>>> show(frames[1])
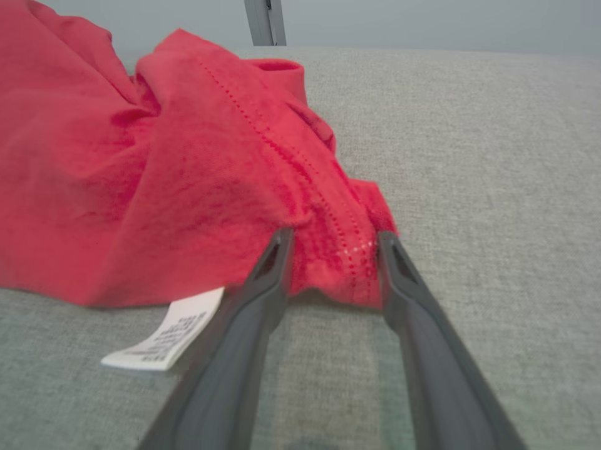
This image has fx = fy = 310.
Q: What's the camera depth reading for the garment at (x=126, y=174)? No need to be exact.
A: Around 117 mm.
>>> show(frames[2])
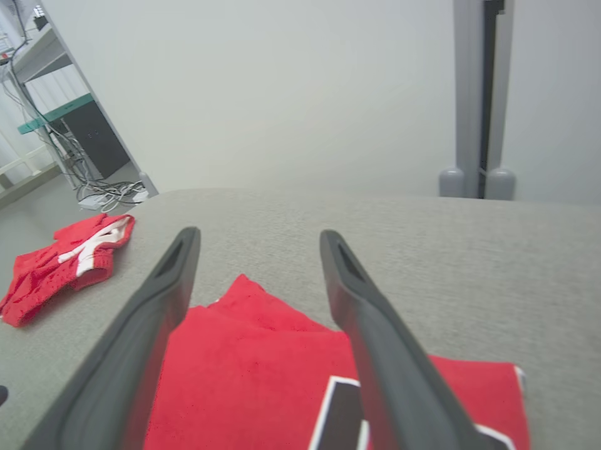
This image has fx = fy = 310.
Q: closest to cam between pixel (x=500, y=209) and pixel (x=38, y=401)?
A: Pixel (x=38, y=401).
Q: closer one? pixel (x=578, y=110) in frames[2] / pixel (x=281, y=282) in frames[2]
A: Pixel (x=281, y=282) in frames[2].
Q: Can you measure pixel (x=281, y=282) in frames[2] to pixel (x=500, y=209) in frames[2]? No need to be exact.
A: Around 224 mm.
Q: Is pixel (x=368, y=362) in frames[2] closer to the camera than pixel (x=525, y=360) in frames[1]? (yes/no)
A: Yes.
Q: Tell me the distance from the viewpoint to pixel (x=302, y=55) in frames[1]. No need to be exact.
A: Around 277 mm.
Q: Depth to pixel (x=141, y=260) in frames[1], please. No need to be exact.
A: Around 117 mm.
